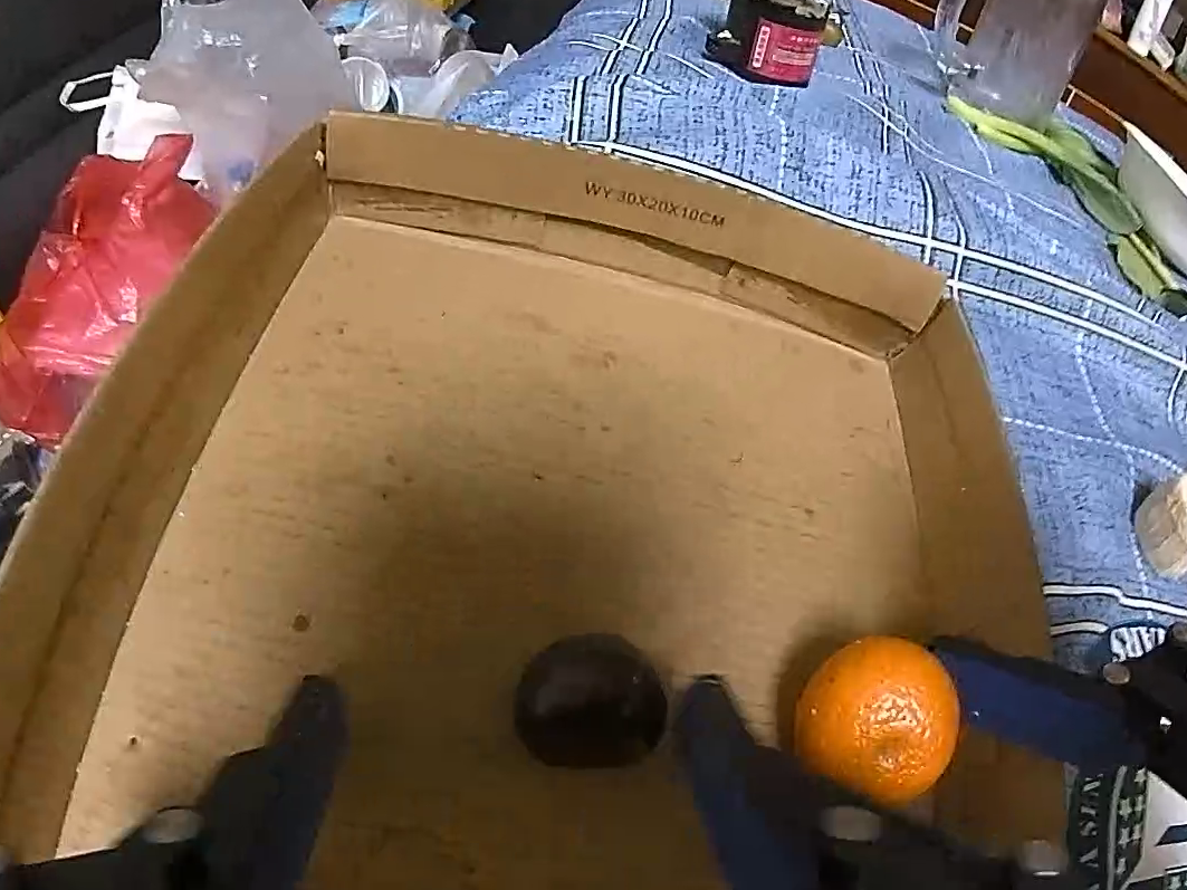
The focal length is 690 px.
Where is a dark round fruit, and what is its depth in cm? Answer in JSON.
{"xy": [592, 705], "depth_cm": 12.1}
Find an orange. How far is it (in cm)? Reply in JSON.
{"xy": [878, 720], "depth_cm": 11.2}
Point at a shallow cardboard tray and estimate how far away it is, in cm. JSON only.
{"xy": [461, 398], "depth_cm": 17.2}
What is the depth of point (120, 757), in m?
0.116
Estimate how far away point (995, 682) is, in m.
0.110
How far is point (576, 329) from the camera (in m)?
0.190
